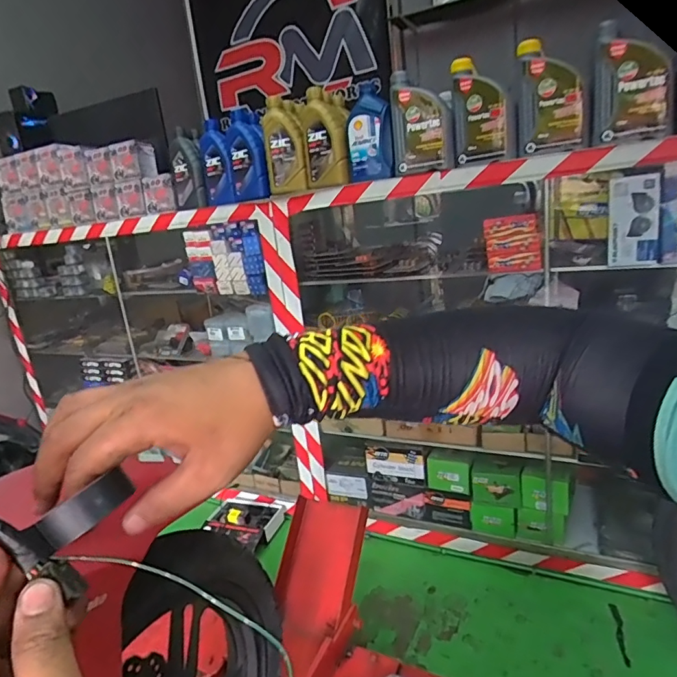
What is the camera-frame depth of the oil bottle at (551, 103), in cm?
97.6
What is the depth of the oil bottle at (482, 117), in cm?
106.2
